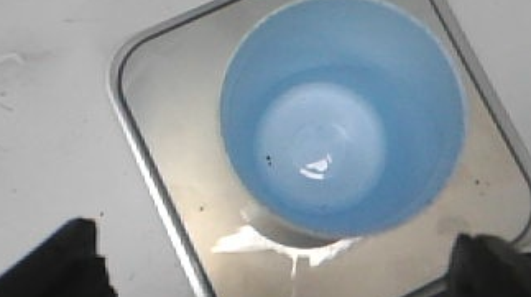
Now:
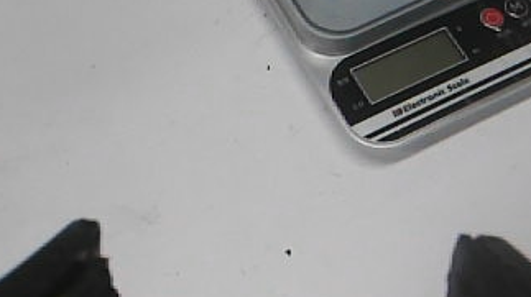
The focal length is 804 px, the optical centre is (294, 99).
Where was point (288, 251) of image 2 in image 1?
out of view
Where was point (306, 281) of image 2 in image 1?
out of view
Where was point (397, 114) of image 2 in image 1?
out of view
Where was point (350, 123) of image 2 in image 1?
out of view
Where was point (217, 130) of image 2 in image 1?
out of view
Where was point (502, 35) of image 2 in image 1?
out of view
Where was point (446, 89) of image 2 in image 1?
out of view
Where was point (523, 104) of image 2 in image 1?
out of view
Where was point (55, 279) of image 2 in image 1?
on the gripper
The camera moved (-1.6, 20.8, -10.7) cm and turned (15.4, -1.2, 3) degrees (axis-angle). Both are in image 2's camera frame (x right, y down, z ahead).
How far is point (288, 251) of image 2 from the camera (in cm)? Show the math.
Same point in image 1: out of view, so can't triangulate
Depth by eye ≈ 36.2 cm
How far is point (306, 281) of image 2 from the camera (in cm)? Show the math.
Same point in image 1: out of view, so can't triangulate
Depth by eye ≈ 35.4 cm
